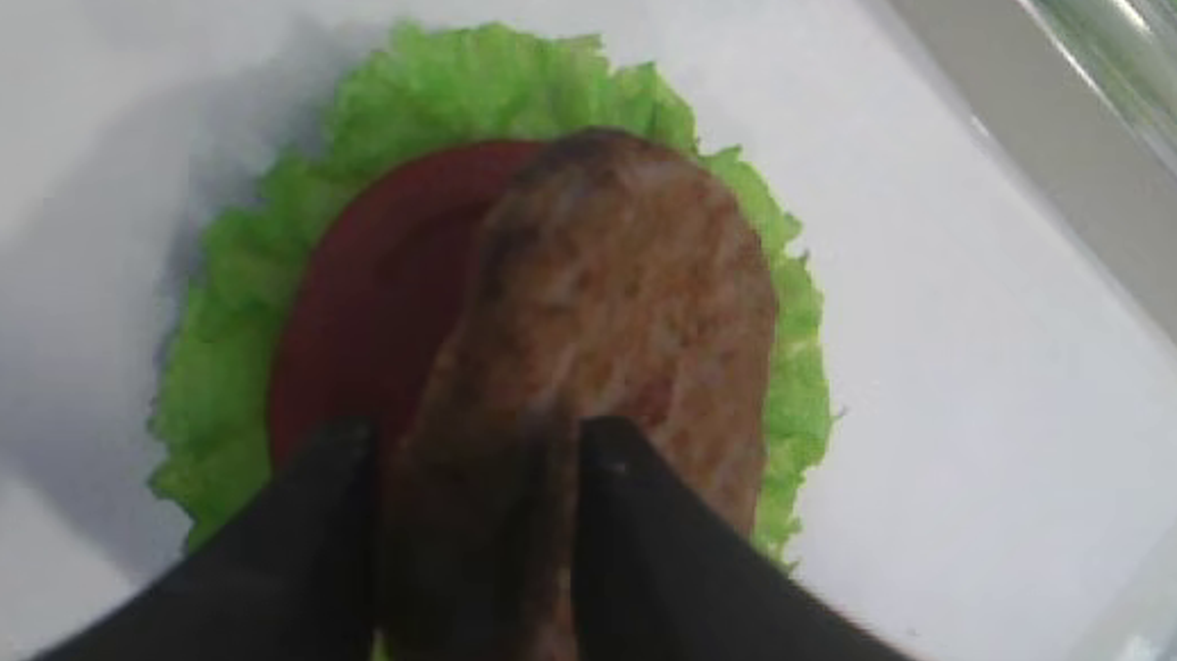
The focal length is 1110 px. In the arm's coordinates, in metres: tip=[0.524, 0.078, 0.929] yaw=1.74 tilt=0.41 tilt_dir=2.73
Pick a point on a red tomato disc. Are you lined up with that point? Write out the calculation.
Red tomato disc: pixel (369, 319)
Going straight down, the gripper lands at: (484, 579)
Offset right in the picture ≈ -0.006 m
Offset up in the picture ≈ 0.024 m
Picture right, in the arm's axes = (cos(yaw), sin(yaw)) = (cos(1.74), sin(1.74)) = (-0.168, 0.986)
Picture up, in the arm's axes = (-sin(yaw), cos(yaw)) = (-0.986, -0.168)
Move = offset right × picture right + offset up × picture up = -0.006 × (-0.168, 0.986) + 0.024 × (-0.986, -0.168) = (-0.023, -0.010) m
Target = tip + move = (0.524, 0.078) + (-0.023, -0.010) = (0.501, 0.068) m
Distance to move = √((-0.023)² + (-0.010)²) = 0.025 m
Lined up (within 0.02 m)? 0.025 ≥ 0.02, so no
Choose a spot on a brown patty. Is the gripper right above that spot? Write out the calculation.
Brown patty: pixel (616, 332)
Going straight down, the gripper lands at: (484, 579)
Offset right in the picture ≈ 0.015 m
Offset up in the picture ≈ 0.026 m
Picture right, in the arm's axes = (cos(yaw), sin(yaw)) = (cos(1.74), sin(1.74)) = (-0.168, 0.986)
Picture up, in the arm's axes = (-sin(yaw), cos(yaw)) = (-0.986, -0.168)
Move = offset right × picture right + offset up × picture up = 0.015 × (-0.168, 0.986) + 0.026 × (-0.986, -0.168) = (-0.028, 0.010) m
Target = tip + move = (0.524, 0.078) + (-0.028, 0.010) = (0.496, 0.088) m
Distance to move = √((-0.028)² + 0.010²) = 0.030 m
Lined up (within 0.02 m)? 0.030 ≥ 0.02, so no
